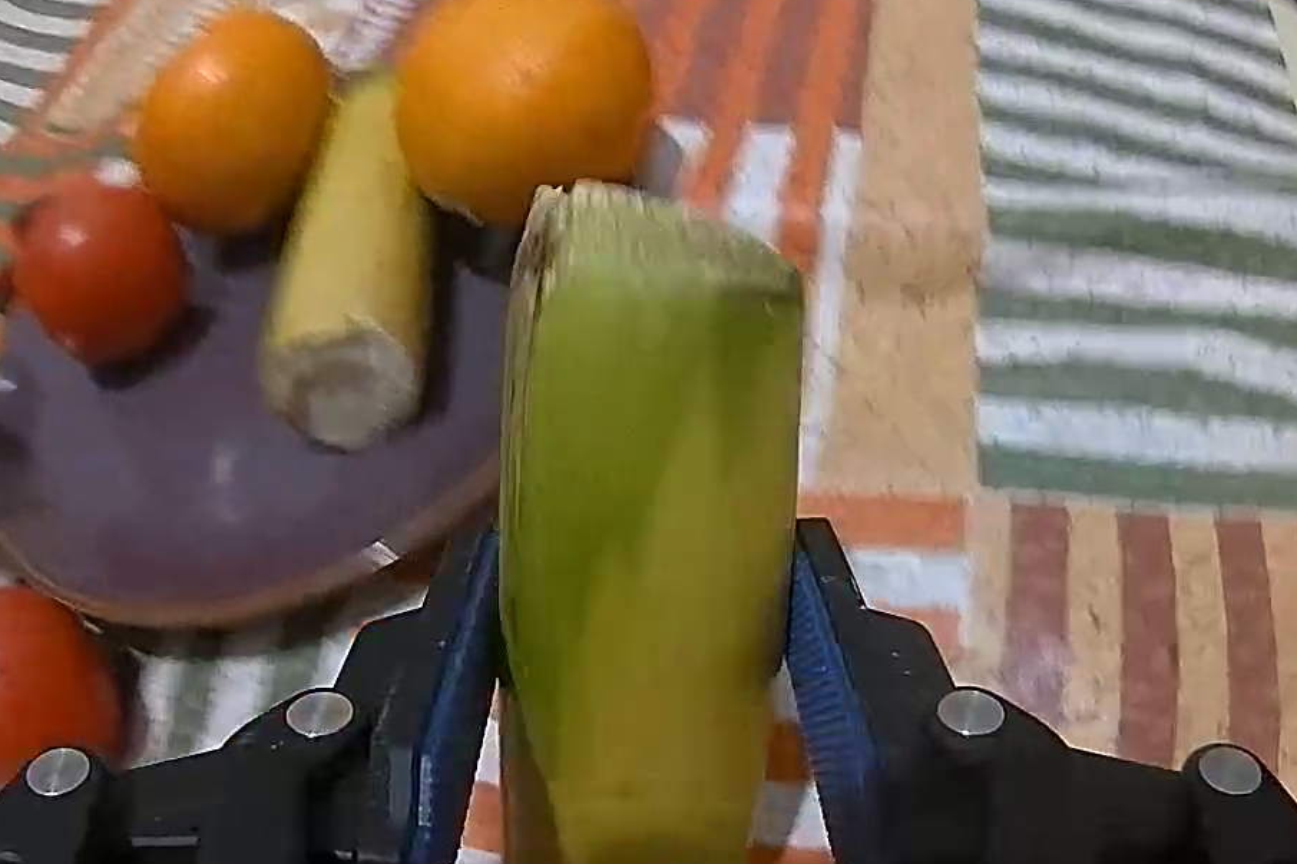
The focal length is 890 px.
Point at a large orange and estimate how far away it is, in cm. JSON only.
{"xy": [519, 78], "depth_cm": 18.4}
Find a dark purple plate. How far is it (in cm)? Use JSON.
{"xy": [154, 492], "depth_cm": 19.3}
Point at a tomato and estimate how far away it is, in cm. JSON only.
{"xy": [98, 265], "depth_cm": 20.1}
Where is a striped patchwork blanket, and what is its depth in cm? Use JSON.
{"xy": [1164, 413], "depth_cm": 17.4}
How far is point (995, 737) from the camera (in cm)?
7.2
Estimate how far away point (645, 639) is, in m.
0.095
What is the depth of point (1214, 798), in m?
0.059
